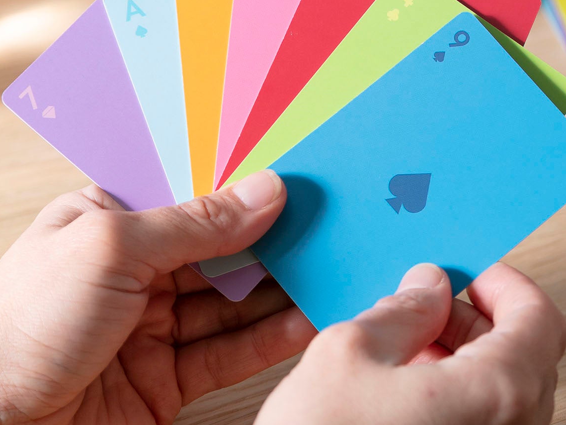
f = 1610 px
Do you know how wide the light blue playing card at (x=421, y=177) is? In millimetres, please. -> That'd be about 56 millimetres.
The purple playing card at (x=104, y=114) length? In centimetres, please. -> About 8.8 centimetres.
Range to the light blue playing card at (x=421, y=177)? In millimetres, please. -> Close to 426 millimetres.
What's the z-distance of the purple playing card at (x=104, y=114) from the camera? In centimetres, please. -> Approximately 44.7 centimetres.
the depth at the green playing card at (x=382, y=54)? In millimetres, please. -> Roughly 436 millimetres.
